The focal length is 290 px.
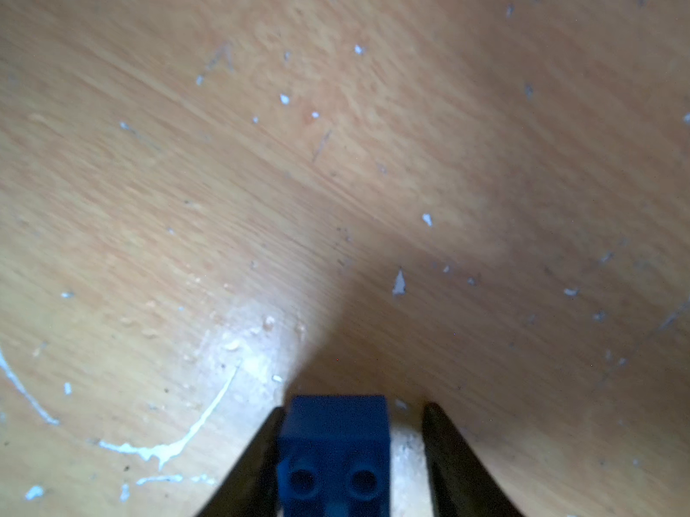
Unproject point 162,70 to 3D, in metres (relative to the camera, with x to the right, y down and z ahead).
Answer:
(-0.054, -0.052, 0.085)

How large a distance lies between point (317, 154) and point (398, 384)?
0.072 meters

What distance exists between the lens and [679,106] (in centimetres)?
8.2

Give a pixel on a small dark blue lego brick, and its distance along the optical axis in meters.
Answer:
(335, 446), 0.070 meters

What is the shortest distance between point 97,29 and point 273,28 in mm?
52

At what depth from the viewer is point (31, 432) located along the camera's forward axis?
0.332 feet

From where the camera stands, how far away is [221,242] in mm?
91

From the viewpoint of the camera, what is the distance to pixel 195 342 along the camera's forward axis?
0.311 ft

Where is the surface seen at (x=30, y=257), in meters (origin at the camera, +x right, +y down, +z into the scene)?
(-0.101, 0.000, 0.094)

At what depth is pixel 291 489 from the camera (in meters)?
0.069

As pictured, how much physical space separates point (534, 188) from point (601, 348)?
5.2cm

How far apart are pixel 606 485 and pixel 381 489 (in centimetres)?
8.4

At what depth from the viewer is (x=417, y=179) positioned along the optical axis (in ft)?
0.284

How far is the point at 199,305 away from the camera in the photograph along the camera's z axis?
3.68 inches

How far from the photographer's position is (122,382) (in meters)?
0.098
